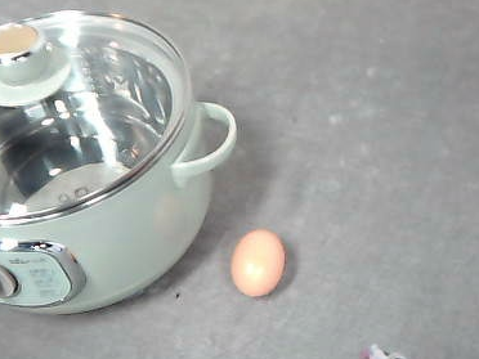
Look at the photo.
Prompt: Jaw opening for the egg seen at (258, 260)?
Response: Something like 4.3 centimetres.

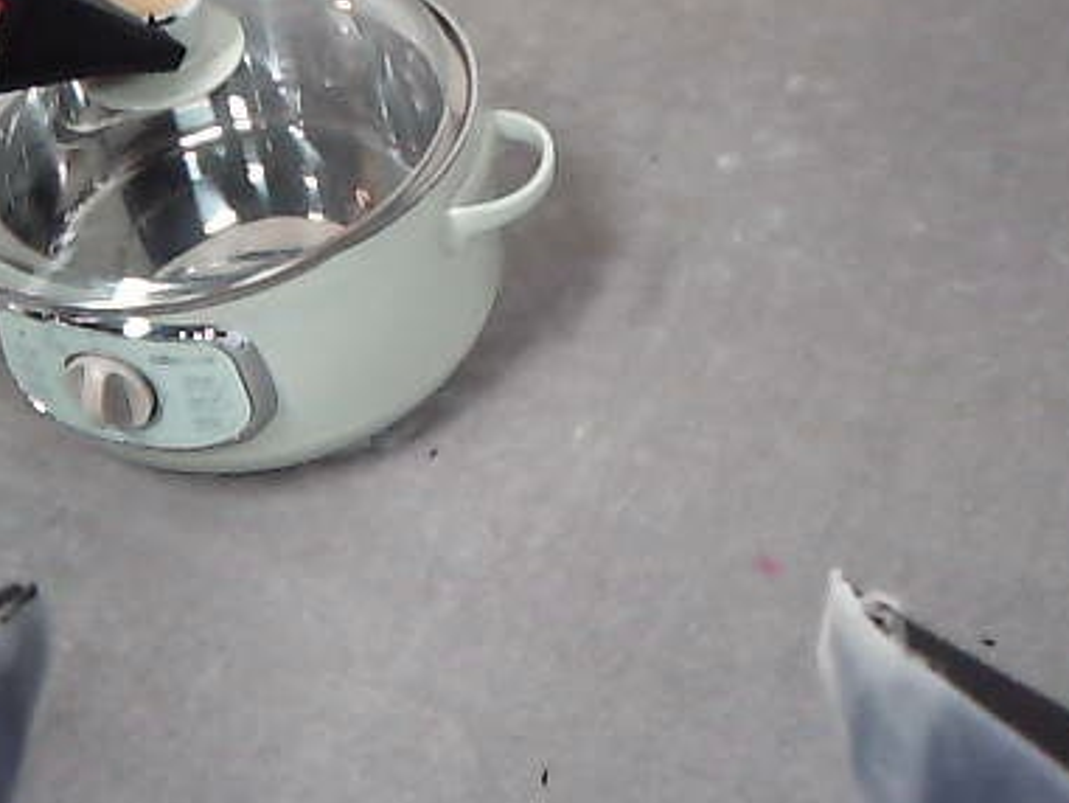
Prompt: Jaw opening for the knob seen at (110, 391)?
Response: Something like 3.3 centimetres.

